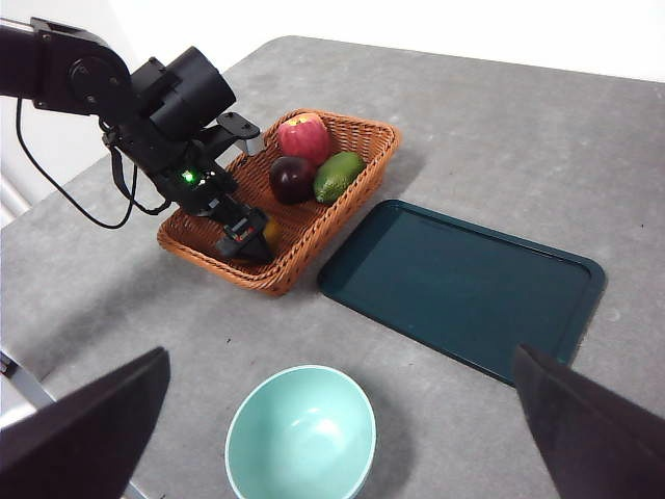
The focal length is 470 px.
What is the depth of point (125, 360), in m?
0.519
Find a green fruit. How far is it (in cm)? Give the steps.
Location: (339, 175)
Edge pixels: (316, 198), (355, 153)
Apparent size = sqrt((355 - 316)^2 + (198 - 153)^2) = 60 px
Actual size ≈ 7.6 cm
Distance = focal length * actual size / apparent size = 470 * 7.6 / 60 = 59.5 cm
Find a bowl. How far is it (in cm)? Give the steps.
Location: (301, 437)
Edge pixels: (228, 431), (376, 431)
Apparent size = 376 - 228 = 148 px
Actual size ≈ 12.4 cm
Distance = focal length * actual size / apparent size = 470 * 12.4 / 148 = 39.4 cm
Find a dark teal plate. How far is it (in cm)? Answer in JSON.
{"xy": [462, 286], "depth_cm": 49.1}
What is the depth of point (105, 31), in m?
1.360
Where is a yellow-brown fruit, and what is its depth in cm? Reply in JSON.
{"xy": [271, 232], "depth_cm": 54.8}
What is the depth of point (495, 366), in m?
0.427
